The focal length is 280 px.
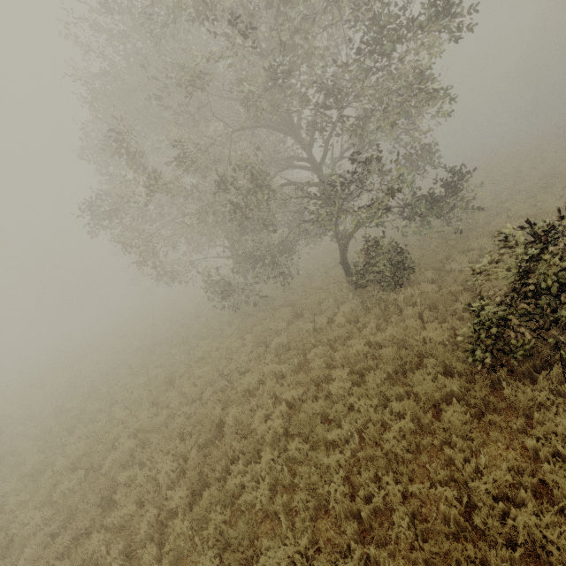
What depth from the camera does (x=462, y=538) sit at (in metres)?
3.97

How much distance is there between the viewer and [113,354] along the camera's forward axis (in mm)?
21250

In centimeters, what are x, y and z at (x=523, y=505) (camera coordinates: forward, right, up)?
(391, 333, -308)

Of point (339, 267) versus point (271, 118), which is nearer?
point (271, 118)

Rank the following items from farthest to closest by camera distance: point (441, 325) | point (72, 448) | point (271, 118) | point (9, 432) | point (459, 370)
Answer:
point (9, 432), point (72, 448), point (271, 118), point (441, 325), point (459, 370)

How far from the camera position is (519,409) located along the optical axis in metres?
5.21

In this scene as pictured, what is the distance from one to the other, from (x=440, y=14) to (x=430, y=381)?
884 centimetres

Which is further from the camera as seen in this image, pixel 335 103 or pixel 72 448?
pixel 72 448

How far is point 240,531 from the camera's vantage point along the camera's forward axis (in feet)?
16.5

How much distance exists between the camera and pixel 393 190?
8844mm

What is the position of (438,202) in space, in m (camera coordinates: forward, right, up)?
(11.44, 6.27, 3.23)

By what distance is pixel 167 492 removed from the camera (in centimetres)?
658

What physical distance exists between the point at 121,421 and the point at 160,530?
627cm

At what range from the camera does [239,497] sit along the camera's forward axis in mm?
6059

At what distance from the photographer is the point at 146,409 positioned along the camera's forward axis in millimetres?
10750

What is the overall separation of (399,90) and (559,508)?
10194 mm

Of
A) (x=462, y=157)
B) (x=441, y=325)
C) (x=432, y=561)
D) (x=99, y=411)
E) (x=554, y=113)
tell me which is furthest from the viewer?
(x=462, y=157)

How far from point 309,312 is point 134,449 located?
8207mm

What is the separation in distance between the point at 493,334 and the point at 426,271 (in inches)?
222

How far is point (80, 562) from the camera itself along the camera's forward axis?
18.6 feet

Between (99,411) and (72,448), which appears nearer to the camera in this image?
(72,448)

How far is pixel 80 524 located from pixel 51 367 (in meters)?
26.0
